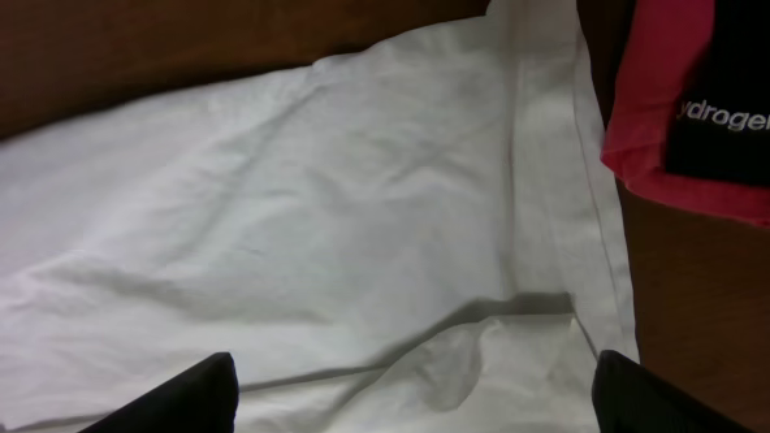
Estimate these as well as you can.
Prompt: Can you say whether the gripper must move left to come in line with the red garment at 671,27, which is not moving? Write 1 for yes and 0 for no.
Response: 0

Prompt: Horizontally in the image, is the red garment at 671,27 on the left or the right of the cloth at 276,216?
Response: right

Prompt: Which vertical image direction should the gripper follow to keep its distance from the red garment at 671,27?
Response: down

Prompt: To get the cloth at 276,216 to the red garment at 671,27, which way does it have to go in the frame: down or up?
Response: up

